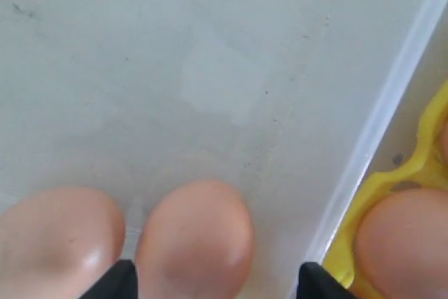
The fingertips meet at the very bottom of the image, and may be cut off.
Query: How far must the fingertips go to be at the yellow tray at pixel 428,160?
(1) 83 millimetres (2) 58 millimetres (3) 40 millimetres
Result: 1
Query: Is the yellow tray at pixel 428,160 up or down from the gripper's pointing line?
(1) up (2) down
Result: 1
